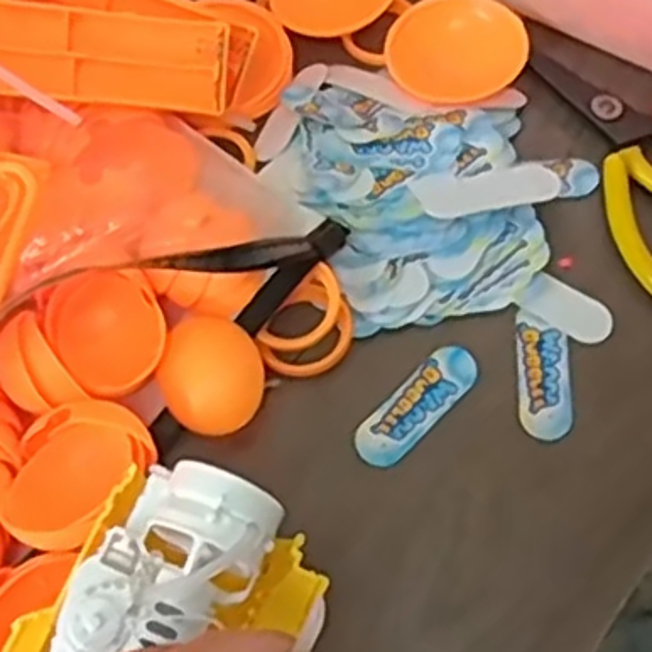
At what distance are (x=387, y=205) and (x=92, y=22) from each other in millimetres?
125

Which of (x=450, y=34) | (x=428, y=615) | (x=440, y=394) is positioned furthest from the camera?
(x=450, y=34)

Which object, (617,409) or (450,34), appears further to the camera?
(450,34)

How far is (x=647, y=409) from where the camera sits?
0.336 meters

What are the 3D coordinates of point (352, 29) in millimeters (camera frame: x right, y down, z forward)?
(11, -124, 407)

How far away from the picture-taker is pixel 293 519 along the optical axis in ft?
1.054

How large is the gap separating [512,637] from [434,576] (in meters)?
0.029

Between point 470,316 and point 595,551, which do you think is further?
point 470,316

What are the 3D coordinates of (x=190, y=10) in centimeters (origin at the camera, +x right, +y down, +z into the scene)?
(-5.0, -11.5, 35.5)

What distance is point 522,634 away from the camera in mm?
304

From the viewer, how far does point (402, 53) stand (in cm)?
39.1

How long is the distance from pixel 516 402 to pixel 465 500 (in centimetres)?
3.9

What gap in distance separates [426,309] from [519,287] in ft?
0.114

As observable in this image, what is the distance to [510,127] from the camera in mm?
389

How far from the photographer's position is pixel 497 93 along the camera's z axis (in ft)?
1.287

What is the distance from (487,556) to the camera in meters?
0.315

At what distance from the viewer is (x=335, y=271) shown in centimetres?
35.5

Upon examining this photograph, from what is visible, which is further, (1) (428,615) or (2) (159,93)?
(2) (159,93)

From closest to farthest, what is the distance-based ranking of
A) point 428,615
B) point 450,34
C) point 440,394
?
point 428,615 → point 440,394 → point 450,34

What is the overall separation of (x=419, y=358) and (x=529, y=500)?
0.061m

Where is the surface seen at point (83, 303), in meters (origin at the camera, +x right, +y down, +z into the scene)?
(-0.082, -0.008, 0.333)

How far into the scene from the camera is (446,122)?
1.237 feet

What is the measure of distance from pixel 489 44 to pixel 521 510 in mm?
186
